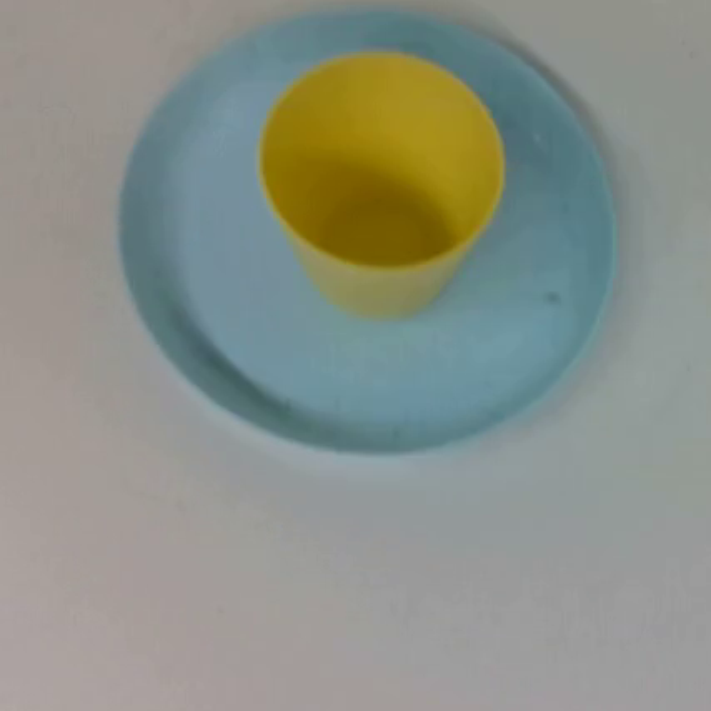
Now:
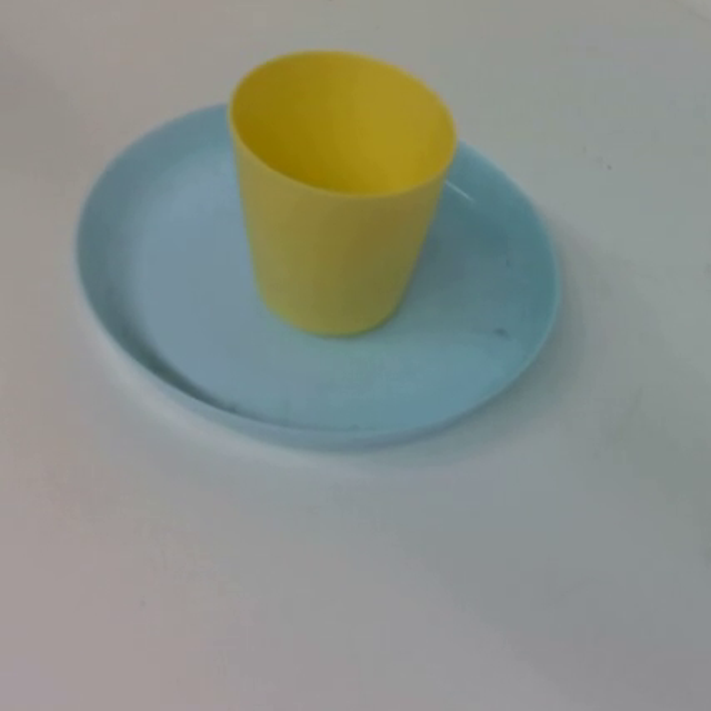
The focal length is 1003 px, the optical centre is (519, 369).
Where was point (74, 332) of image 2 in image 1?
[135, 321]
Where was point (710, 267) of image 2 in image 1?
out of view
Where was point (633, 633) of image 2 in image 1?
[659, 627]
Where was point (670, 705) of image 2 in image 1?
[686, 695]
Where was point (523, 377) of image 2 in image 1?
[575, 348]
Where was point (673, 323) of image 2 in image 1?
out of view
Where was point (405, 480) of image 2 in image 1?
[455, 475]
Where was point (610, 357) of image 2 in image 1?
[666, 319]
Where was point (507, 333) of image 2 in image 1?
[561, 299]
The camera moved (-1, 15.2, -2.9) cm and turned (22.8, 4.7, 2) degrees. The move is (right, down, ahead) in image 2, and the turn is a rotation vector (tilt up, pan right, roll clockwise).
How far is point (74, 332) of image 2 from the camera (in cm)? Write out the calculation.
Same point in image 1: (135, 321)
Lens distortion: small
Corrected for the turn = (135, 321) rotated by (-22.8, -4.7, -2) degrees = (12, 759)
Disparity in y = 759 - 332 = 427 px
Pixels from centre = 759 - 369 = 390 px
Depth = (focal length · move down - pixels from centre · move ahead) / disparity = (1003 · 15.2 - 390 · (-2.9)) / 427 = (15245.6 - (-1131)) / 427 = 16376.6 / 427 = 38.4 cm
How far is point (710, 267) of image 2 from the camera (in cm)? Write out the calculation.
Same point in image 1: out of view, so can't triangulate
Depth by eye ≈ 49.1 cm
